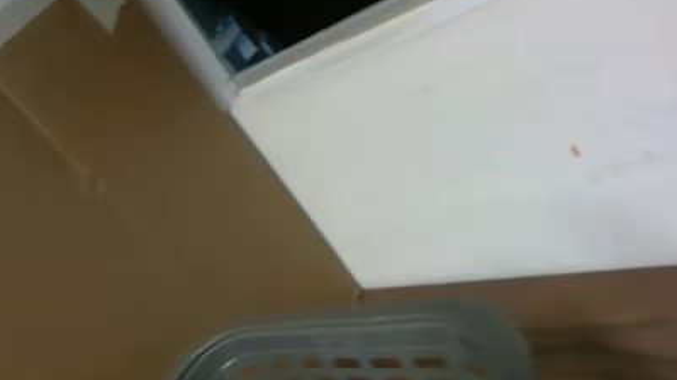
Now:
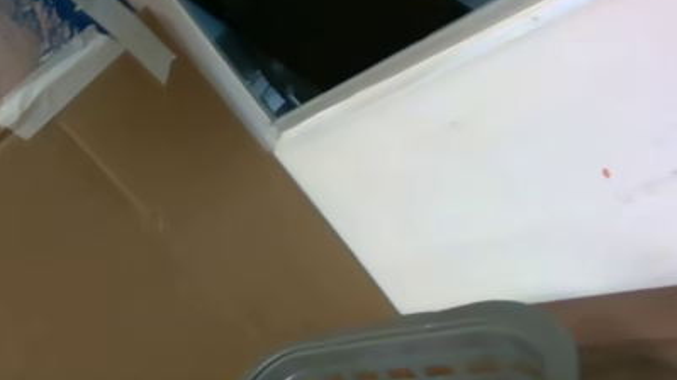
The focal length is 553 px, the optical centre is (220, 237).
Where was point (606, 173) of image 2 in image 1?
[576, 152]
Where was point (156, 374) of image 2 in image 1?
[94, 349]
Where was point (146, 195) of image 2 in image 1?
[87, 157]
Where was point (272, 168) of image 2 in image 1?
[227, 128]
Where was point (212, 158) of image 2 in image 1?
[164, 117]
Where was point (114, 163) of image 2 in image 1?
[50, 120]
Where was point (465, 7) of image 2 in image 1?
out of view
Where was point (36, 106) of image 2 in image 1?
out of view
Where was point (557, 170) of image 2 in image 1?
[526, 146]
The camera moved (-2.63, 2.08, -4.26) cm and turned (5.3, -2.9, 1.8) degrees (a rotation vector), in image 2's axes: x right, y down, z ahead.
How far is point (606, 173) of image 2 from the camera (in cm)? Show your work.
In image 1: (576, 152)
Lens distortion: small
Without the rotation = (576, 152) rotated by (-5.3, 2.9, -1.8) degrees = (611, 190)
Parallax in y = 190 - 173 = 17 px
Pixels from centre = 190 - 237 = -47 px
Depth = (focal length * move down - pixels from centre * move ahead) / parallax = (553 * 2.08 - (-47) * (-4.26)) / 17 = (1150.24 - 200.22) / 17 = 950.02 / 17 = 55.9 cm
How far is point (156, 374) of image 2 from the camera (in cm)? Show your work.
In image 1: (94, 349)
Lens distortion: small
Without the rotation = (94, 349) rotated by (-5.3, 2.9, -1.8) degrees = (125, 406)
Parallax in y = 406 - 374 = 32 px
Pixels from centre = 406 - 237 = 169 px
Depth = (focal length * move down - pixels from centre * move ahead) / parallax = (553 * 2.08 - 169 * (-4.26)) / 32 = (1150.24 - (-719.94)) / 32 = 1870.18 / 32 = 58.4 cm
